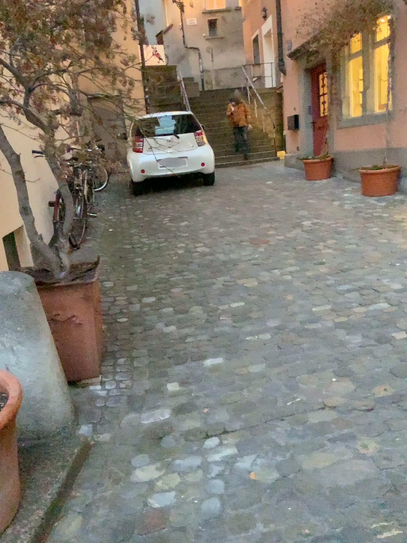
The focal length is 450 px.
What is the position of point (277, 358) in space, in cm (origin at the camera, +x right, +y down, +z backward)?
(42, 51, -248)

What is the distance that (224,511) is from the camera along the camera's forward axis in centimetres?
153

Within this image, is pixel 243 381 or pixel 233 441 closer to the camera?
pixel 233 441

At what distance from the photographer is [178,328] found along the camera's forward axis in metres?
3.00

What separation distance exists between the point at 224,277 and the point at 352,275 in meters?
1.02

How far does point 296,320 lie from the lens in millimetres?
2896

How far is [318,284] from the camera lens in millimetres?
3412

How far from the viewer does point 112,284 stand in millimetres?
3936

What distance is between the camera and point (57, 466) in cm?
175

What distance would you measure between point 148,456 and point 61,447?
364mm

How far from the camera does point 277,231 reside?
4.98m

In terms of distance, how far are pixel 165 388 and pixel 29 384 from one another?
0.72m

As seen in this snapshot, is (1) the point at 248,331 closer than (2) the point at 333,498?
No

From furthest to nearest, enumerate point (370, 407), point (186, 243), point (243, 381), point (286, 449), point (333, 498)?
point (186, 243) > point (243, 381) > point (370, 407) > point (286, 449) > point (333, 498)

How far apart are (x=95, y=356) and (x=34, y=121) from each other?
1353 millimetres

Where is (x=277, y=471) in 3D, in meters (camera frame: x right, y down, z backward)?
(0.28, 0.77, -1.67)

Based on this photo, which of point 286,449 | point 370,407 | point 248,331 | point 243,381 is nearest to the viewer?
point 286,449

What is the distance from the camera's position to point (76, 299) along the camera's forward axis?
226 centimetres

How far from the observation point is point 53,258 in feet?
7.75

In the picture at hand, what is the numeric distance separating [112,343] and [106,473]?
1.15m

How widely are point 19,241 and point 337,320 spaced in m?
2.66

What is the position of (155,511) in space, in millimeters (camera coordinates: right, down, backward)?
(-169, 869, -1585)
